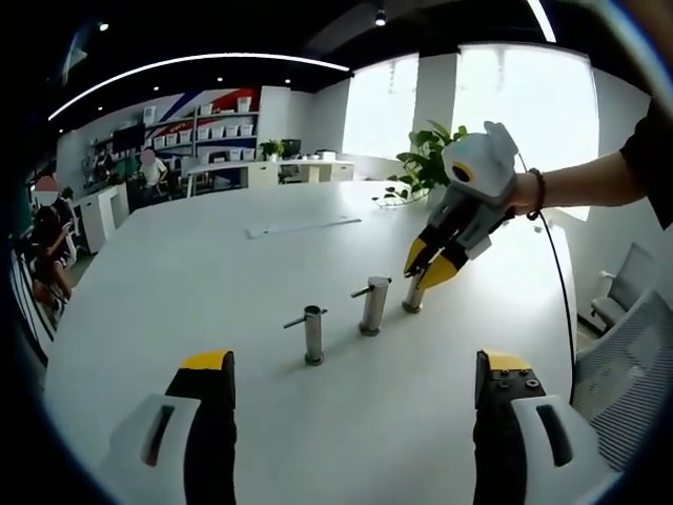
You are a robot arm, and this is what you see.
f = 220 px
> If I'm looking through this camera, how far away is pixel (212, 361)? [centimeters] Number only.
8.0
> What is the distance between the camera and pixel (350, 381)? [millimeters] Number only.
179
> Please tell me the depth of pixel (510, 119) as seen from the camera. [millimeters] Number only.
1550
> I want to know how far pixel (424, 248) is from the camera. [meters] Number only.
0.253
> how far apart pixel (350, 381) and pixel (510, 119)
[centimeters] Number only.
268.9
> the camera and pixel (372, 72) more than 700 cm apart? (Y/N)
N
